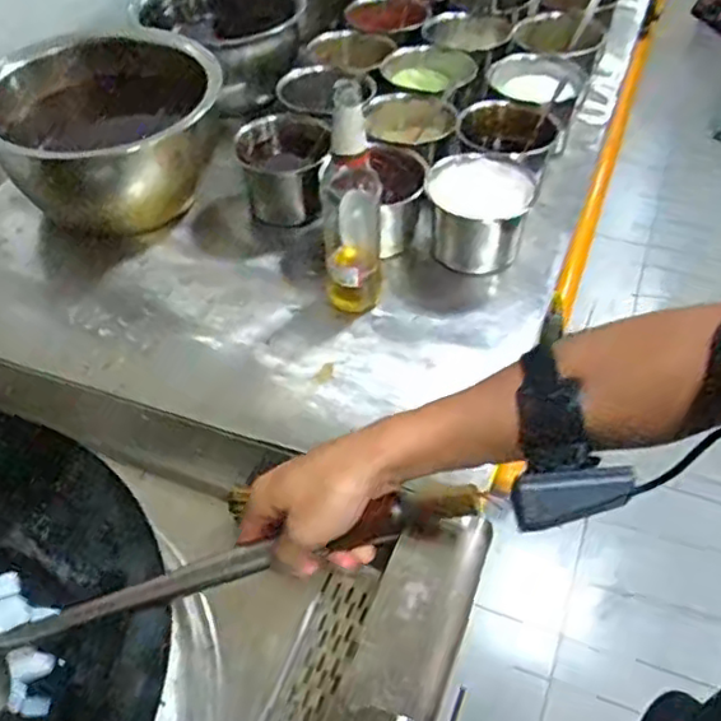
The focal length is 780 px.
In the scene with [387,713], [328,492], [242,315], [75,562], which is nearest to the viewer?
[328,492]

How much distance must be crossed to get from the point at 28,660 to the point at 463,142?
0.75 meters

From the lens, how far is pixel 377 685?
613 mm

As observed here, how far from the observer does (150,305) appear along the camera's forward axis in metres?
0.96

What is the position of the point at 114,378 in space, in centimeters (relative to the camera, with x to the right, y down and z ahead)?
(-27.2, 2.1, 85.6)

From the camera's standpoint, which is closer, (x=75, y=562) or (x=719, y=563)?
(x=75, y=562)

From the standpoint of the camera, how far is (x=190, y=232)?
3.293 feet

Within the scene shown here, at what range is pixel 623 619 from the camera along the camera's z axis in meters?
1.41

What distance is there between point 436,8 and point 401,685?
97.0 centimetres

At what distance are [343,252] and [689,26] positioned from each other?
1.82 m

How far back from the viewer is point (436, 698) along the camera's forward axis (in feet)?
2.02

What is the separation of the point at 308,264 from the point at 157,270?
0.682 feet

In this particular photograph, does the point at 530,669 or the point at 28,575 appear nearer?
the point at 28,575

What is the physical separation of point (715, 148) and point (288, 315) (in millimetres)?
1534

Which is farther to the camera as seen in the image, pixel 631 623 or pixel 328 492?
pixel 631 623

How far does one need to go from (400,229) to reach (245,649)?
19.42 inches

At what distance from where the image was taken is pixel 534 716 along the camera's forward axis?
4.104ft

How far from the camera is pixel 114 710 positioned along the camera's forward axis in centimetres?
63.4

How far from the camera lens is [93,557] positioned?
67.5 centimetres

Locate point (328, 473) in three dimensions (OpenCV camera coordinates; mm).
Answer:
(-20, 67, 464)

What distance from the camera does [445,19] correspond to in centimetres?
112.9

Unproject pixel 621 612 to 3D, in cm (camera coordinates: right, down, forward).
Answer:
(47.1, 45.6, 141.2)

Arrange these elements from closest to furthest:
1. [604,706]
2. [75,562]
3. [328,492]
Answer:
1. [328,492]
2. [75,562]
3. [604,706]
